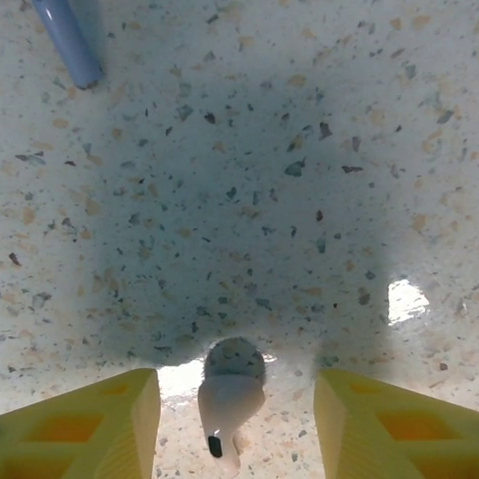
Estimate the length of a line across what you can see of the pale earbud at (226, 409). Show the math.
Physical span ≈ 1.9 cm
Endpoints: (211, 453), (238, 375)
Apparent span = √((238 - 211)² + (453 - 375)²) = 83 px
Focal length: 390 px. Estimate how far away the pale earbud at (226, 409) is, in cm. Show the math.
Distance = focal length × physical span / apparent span = 390 × 1.9 / 83 = 8.9 cm
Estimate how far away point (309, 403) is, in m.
0.101
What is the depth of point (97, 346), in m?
0.102
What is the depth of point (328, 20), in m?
0.076
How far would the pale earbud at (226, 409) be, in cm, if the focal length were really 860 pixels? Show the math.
Distance = focal length × physical span / apparent span = 860 × 1.9 / 83 = 19.7 cm
